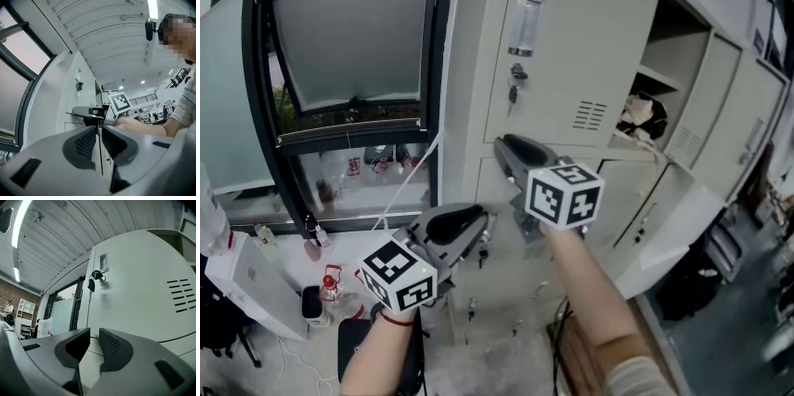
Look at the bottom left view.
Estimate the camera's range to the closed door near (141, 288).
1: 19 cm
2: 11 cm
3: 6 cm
2: 11 cm

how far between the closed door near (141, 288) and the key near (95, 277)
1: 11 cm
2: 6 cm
1: 11 cm

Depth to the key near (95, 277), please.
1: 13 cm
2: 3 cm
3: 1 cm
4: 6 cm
1: 13 cm

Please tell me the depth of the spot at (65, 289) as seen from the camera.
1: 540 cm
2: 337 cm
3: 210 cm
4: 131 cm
3: 210 cm

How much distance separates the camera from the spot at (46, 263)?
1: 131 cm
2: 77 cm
1: 131 cm

